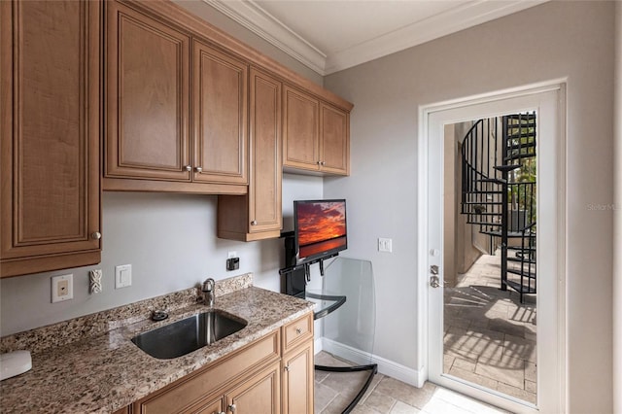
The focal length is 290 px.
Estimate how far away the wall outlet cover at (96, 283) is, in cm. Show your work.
Edges: (95, 269), (95, 293)
Actual span ≈ 12.2 cm
Apparent span = 293 - 269 = 24 px
Depth = focal length * actual span / apparent span = 290 * 12.2 / 24 = 147.4 cm
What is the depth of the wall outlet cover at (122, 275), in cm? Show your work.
Edges: (123, 264), (123, 287)
Actual span ≈ 12.1 cm
Apparent span = 287 - 264 = 23 px
Depth = focal length * actual span / apparent span = 290 * 12.1 / 23 = 152.6 cm
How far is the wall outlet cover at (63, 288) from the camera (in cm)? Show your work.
Edges: (62, 275), (62, 301)
Actual span ≈ 12.2 cm
Apparent span = 301 - 275 = 26 px
Depth = focal length * actual span / apparent span = 290 * 12.2 / 26 = 136.1 cm
